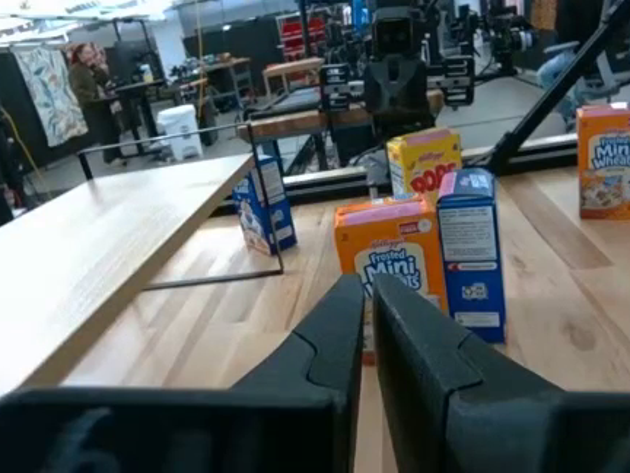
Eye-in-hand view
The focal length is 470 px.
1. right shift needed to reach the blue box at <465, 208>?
yes
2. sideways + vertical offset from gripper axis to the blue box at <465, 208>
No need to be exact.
right by 9 cm; down by 5 cm
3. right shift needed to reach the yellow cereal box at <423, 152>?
yes
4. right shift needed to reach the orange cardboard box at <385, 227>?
yes
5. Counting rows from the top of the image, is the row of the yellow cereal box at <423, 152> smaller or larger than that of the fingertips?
smaller
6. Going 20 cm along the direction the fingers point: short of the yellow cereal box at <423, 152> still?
yes
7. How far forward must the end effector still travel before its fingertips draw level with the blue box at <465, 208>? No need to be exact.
22 cm
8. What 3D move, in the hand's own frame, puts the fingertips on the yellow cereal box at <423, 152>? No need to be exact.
right by 9 cm; down by 5 cm; forward by 39 cm
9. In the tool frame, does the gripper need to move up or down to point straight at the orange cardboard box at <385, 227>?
down
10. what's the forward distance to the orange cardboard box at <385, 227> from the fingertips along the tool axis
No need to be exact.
22 cm
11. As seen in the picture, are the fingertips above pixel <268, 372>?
yes
